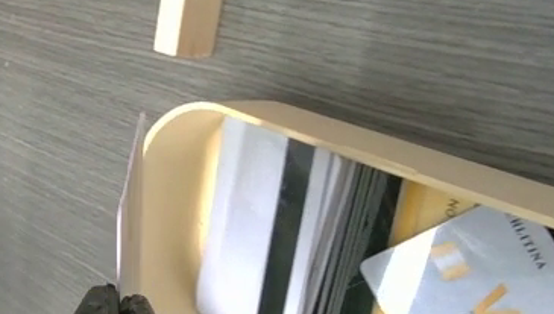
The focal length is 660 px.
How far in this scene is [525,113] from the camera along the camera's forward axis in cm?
21.3

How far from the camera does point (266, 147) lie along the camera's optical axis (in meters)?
0.239

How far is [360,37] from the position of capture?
9.49 inches

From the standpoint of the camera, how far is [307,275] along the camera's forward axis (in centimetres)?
23.2

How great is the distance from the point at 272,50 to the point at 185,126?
45 mm

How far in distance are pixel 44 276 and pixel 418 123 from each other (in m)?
0.241

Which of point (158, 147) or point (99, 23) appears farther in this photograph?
point (99, 23)

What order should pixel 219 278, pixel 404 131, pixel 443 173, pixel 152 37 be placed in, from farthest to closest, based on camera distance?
pixel 152 37
pixel 219 278
pixel 404 131
pixel 443 173

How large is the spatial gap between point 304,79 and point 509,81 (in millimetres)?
70

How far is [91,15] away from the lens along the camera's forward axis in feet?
1.056

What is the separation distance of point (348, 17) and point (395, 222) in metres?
0.074

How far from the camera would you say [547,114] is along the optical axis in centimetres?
21.0

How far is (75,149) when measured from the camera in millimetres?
340

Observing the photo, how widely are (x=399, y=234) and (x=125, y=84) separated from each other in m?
0.155

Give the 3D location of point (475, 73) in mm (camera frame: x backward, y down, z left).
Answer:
(-220, -24, -58)

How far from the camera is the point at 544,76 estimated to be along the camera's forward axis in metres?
0.209

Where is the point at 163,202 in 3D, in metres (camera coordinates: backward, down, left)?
(-0.264, 0.018, 0.046)

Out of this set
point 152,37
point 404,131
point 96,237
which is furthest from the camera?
point 96,237

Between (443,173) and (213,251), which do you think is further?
(213,251)

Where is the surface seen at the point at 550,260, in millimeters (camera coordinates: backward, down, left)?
(-196, 29, -73)

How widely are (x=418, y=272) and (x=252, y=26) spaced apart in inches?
4.50

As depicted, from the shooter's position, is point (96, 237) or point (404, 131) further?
point (96, 237)

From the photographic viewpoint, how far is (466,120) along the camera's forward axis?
0.730 ft
